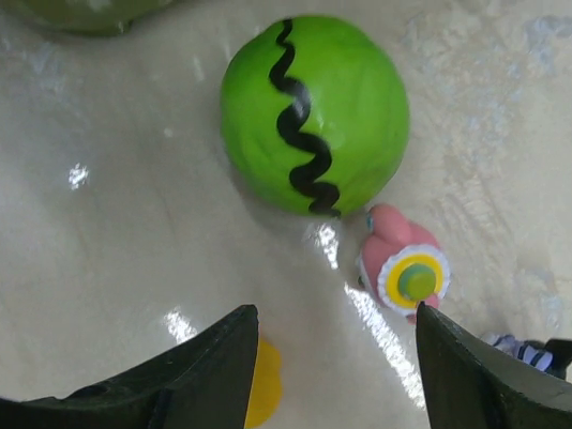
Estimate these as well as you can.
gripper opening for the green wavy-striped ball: 7 cm
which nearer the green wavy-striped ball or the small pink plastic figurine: The green wavy-striped ball
